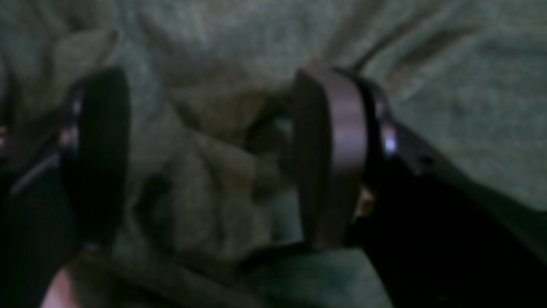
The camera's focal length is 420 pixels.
[request] Distance of the surface at (329,280) from the lens in centimetres?
[reply] 13.5
[request] What distance separates the surface at (27,166) from the camera in centimetres?
[reply] 7.1
[request] Camera distance of the surface at (239,206) in centimetres?
[reply] 12.7
[request] Work out which of the surface at (322,102) and the surface at (74,306) is closer to the camera.
[reply] surface at (322,102)
[request] Looking at this photo, what's the depth of the surface at (476,105) in centimetres?
[reply] 13.3
[request] Along the viewing direction, how far away is the surface at (131,246) in centimetres?
[reply] 12.4
[request] Give the 3D distance separating the surface at (74,306) and the surface at (329,280). Give it in centimetres.
[reply] 8.4
[request] Distance of the surface at (131,246) relative to the surface at (239,206) in centimetres?
[reply] 3.4
